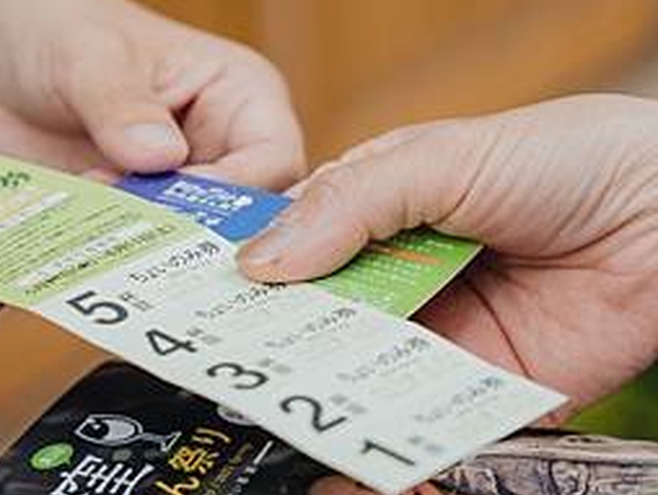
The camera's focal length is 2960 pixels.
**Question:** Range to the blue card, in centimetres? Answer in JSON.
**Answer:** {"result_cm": 80.9}

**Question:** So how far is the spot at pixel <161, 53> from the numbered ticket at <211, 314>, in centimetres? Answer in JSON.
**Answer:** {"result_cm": 13.9}

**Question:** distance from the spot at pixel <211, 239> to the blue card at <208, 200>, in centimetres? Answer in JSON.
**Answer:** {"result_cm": 2.8}

